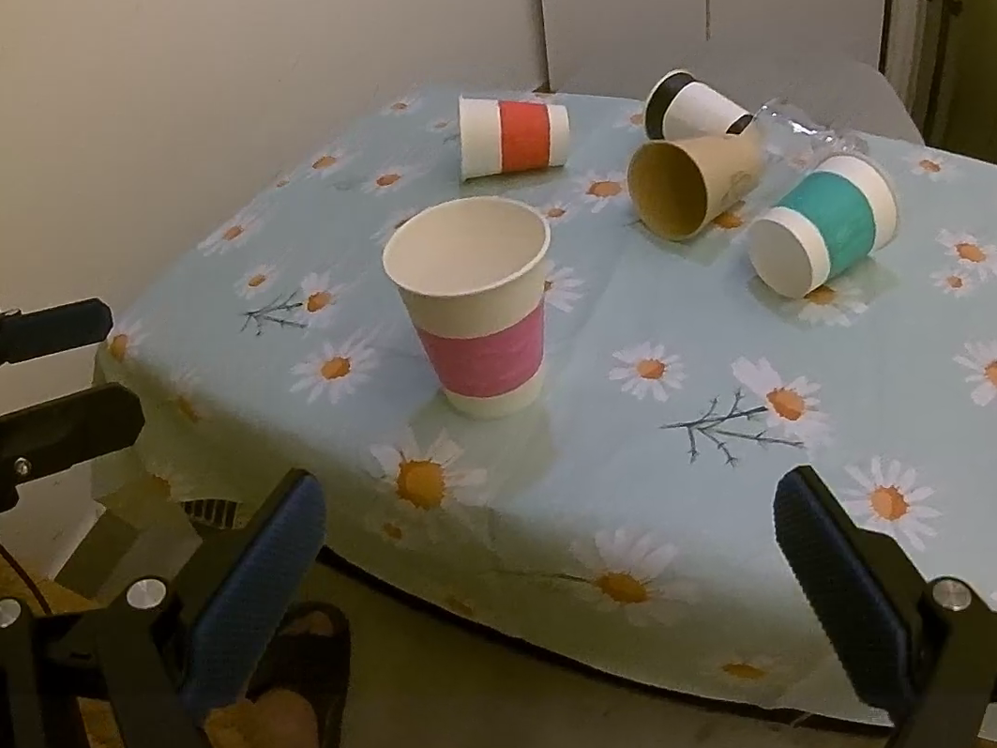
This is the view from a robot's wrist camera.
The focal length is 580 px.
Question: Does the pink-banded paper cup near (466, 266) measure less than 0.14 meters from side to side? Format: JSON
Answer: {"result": true}

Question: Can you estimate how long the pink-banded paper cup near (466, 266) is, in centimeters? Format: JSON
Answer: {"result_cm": 10.4}

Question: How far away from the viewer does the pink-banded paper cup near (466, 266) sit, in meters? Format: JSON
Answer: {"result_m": 0.271}

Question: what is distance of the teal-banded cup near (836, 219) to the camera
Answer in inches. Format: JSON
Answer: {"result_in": 12.1}

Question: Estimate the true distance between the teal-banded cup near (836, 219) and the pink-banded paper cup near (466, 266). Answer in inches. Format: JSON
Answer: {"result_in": 8.5}

